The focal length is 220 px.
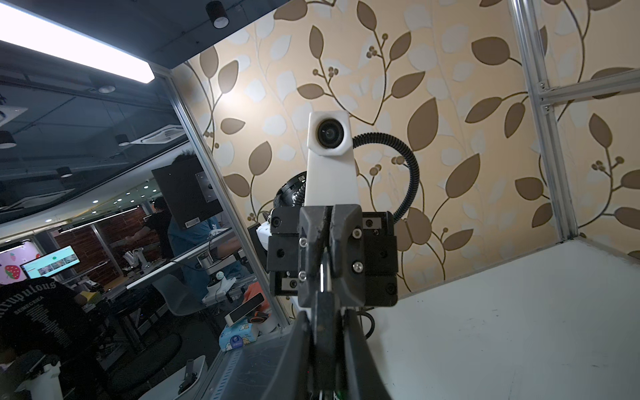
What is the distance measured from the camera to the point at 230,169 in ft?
2.55

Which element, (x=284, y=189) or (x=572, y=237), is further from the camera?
(x=572, y=237)

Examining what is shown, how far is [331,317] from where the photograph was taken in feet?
0.26

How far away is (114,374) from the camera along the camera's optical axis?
3.928 ft

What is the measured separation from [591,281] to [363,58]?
31.84 inches

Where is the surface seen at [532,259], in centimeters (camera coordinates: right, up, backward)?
(62.5, -18.7, -68.8)

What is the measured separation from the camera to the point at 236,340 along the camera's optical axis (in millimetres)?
856

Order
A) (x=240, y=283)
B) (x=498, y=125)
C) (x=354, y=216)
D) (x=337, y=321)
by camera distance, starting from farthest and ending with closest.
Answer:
(x=240, y=283), (x=498, y=125), (x=354, y=216), (x=337, y=321)

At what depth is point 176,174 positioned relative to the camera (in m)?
0.82

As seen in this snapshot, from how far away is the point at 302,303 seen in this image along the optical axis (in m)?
0.15

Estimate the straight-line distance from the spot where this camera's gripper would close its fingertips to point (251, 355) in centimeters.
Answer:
89.6

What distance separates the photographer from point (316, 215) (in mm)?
151

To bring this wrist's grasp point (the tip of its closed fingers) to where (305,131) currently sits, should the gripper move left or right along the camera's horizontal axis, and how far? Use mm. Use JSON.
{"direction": "left", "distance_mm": 74}

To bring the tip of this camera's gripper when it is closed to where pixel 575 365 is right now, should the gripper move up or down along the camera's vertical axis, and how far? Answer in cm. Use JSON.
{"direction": "down", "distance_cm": 25.3}

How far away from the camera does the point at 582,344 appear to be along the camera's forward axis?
1.465 ft

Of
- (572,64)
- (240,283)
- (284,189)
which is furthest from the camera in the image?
(240,283)

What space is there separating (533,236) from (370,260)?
0.89 m

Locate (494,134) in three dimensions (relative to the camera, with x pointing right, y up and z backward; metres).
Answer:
(0.524, 0.176, -0.708)

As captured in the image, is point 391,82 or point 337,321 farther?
point 391,82

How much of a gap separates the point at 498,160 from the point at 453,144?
15.4cm

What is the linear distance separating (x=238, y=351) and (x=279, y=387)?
99.6 cm

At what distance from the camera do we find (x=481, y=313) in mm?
593

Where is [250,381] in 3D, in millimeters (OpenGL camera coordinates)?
(-244, -545, -697)

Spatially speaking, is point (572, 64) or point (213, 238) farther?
point (213, 238)

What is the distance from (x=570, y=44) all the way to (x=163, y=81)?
112.5cm

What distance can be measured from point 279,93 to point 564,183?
36.45 inches

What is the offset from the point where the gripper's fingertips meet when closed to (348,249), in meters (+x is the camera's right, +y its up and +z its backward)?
(0.015, 0.015, -0.060)
